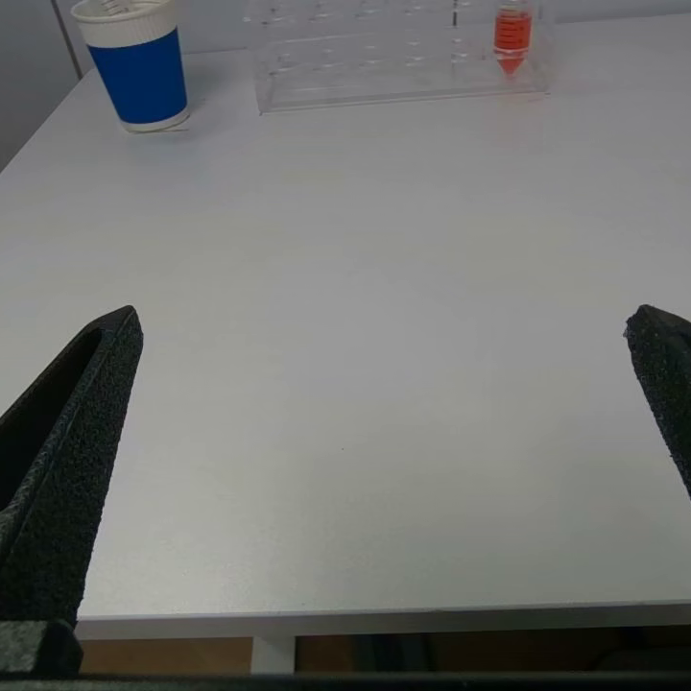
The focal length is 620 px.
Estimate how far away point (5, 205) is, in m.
0.449
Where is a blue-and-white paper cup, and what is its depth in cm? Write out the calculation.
Pixel: (142, 62)
Edge pixels: (96, 69), (181, 57)
Span in pixels = √((181 − 96)² + (69 − 57)²) = 86 px
Physical span ≈ 6.8 cm
Distance from the camera = focal length × physical span ÷ span in pixels = 620 × 6.8 ÷ 86 = 49.0 cm
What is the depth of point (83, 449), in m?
0.094
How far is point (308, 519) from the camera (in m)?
0.238
